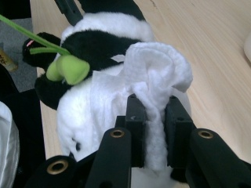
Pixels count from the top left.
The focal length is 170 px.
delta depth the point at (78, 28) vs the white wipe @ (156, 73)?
8.1 cm
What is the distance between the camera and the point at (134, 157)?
7.8 cm
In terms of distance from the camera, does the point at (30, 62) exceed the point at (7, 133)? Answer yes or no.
no
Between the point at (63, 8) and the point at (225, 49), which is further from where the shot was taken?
the point at (225, 49)
